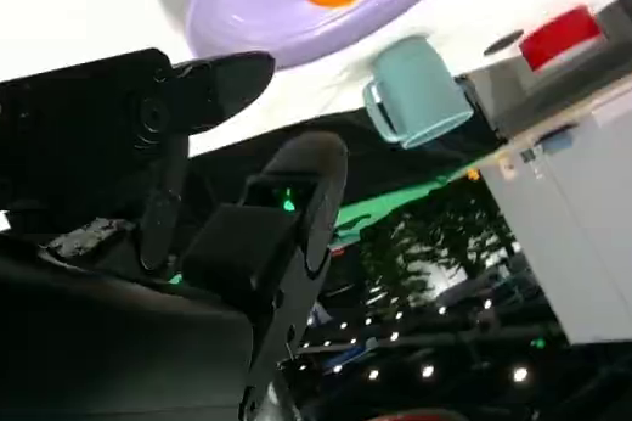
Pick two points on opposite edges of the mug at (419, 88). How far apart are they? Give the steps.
Actual span ≈ 9.1 cm
Edge pixels: (370, 118), (447, 72)
Span in the image = √((447 − 370)² + (118 − 72)²) = 90 px
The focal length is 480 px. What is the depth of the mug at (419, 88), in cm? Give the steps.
Depth = focal length × actual span / span in the image = 480 × 9.1 / 90 = 48.5 cm
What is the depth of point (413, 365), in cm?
522.9
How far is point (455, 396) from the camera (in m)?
4.787
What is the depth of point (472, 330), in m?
4.987
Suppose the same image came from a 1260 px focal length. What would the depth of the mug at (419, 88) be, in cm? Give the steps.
Depth = focal length × actual span / span in the image = 1260 × 9.1 / 90 = 127.4 cm
